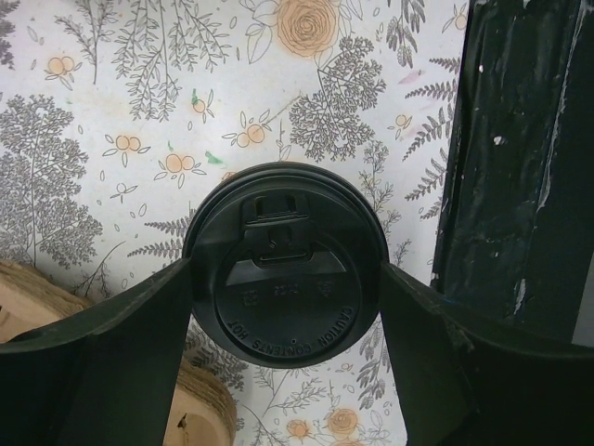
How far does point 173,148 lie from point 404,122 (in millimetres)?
162

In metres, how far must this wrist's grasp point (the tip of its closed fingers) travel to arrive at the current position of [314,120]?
0.138

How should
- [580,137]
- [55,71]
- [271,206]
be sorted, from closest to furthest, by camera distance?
[271,206]
[55,71]
[580,137]

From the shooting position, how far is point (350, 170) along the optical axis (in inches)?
10.32

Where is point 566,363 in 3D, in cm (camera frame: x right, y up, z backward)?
(3.7, -1.8, -4.8)

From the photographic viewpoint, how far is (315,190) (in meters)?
0.136

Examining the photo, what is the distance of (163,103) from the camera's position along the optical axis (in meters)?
0.243

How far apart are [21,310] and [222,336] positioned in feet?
0.470

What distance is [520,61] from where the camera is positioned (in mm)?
253

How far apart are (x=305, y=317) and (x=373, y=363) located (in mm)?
187

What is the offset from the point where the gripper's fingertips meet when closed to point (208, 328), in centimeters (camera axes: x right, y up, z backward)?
(-3.2, -2.4, -0.2)

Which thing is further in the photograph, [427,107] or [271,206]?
[427,107]

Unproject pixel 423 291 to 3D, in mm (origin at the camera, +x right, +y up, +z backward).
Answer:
(40, -19, -109)

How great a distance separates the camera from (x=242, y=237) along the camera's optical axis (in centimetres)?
13.8

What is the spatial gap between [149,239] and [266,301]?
0.505 ft

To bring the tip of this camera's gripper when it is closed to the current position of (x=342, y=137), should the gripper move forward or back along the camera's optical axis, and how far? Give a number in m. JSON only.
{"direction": "forward", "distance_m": 0.107}

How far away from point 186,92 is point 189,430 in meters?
0.241

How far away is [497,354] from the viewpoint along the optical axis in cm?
6.3

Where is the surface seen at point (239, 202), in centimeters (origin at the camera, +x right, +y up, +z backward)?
(-1.8, 0.9, -13.5)

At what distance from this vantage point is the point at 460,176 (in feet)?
0.888

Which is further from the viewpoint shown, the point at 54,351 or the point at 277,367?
the point at 277,367

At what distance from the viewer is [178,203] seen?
0.261 m

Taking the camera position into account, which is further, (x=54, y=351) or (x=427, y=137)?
(x=427, y=137)

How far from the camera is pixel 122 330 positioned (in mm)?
84

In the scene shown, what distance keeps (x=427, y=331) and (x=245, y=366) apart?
23.3 cm

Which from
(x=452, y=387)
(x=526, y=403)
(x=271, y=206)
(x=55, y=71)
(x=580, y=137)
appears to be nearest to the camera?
(x=526, y=403)

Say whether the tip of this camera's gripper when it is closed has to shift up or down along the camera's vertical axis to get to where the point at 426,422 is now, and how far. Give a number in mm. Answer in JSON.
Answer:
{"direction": "down", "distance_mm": 34}
